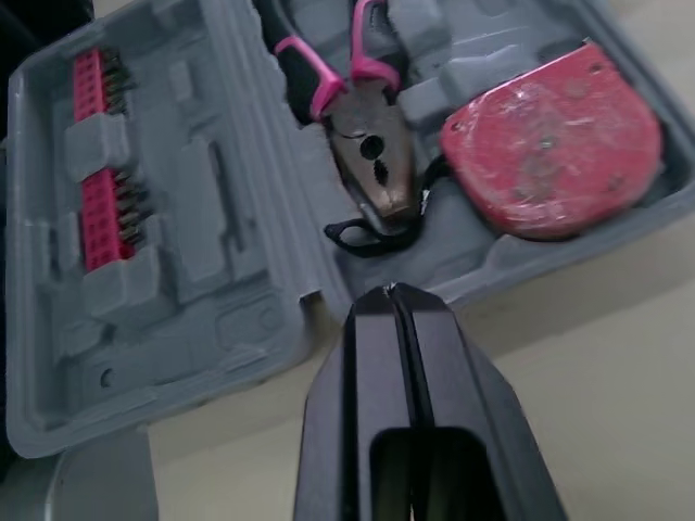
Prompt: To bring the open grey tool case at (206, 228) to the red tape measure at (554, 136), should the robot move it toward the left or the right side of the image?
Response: right

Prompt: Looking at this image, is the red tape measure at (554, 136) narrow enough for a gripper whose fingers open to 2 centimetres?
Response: no

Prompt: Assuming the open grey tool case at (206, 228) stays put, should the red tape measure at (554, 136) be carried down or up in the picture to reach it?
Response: down

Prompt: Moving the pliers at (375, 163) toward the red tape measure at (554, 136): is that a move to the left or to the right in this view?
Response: right

